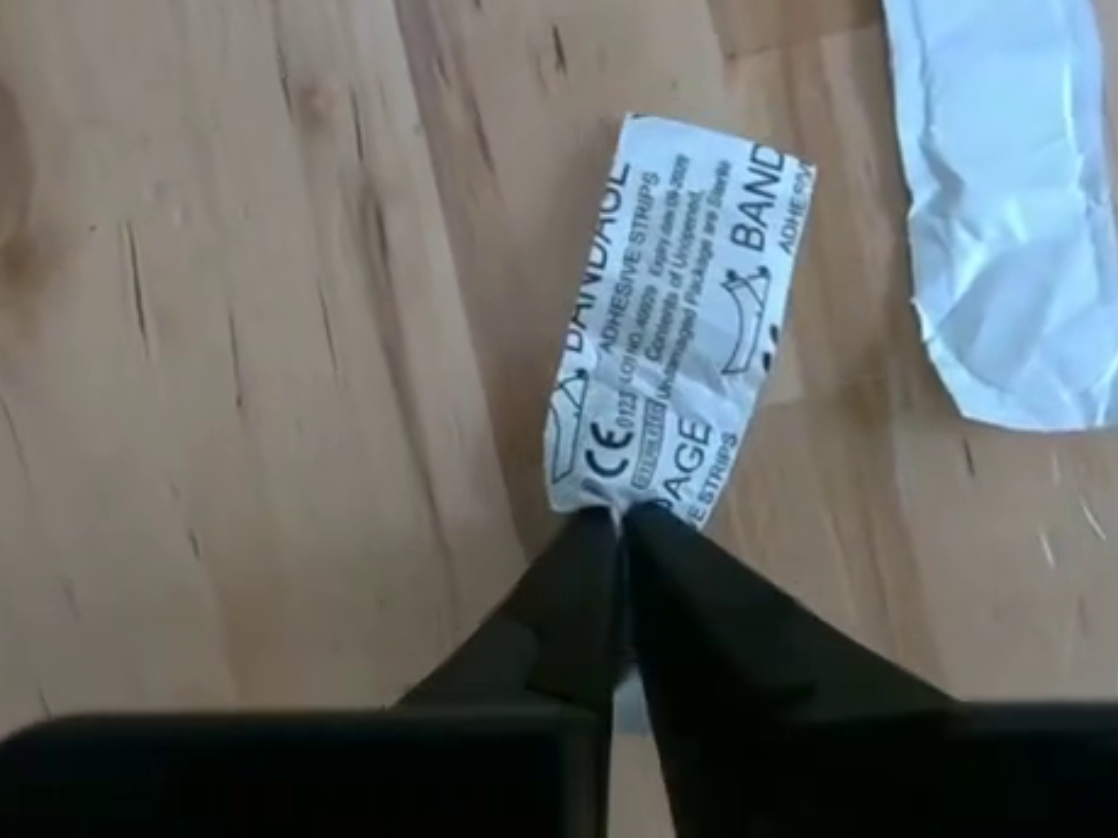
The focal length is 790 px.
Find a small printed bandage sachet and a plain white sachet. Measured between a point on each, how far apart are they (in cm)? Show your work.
Small printed bandage sachet: at (675, 320), depth ≈ 8.2 cm
Plain white sachet: at (1009, 193), depth ≈ 8.1 cm
Offset in the image plane ≈ 3.7 cm
Depth offset = 8.2 - 8.1 = 0.1 cm
Distance = sqrt(offset in the image plane^2 + depth offset^2) = sqrt(3.7^2 + 0.1^2) = 3.7 cm
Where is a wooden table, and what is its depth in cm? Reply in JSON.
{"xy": [127, 327], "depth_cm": 8.3}
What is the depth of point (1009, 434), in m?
0.083
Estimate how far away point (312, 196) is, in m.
0.081
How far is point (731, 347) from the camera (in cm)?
8.2
